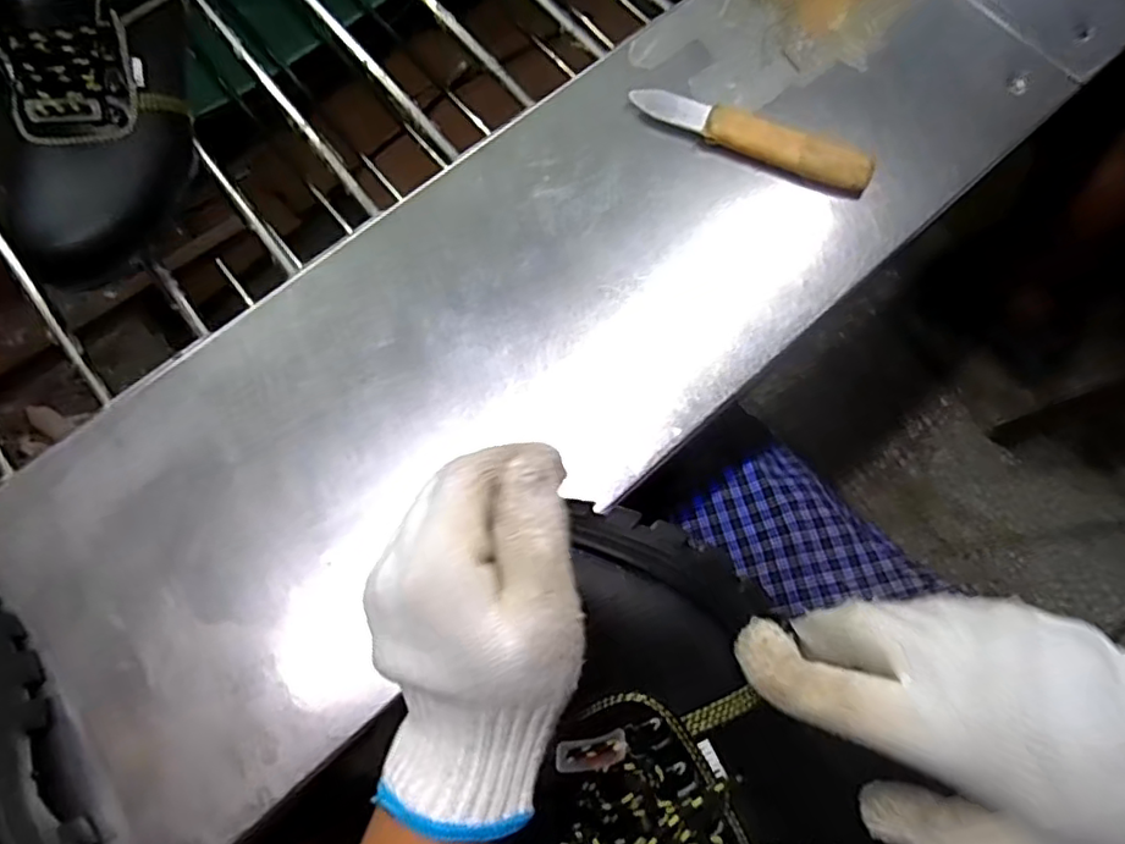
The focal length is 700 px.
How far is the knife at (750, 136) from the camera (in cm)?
46.2
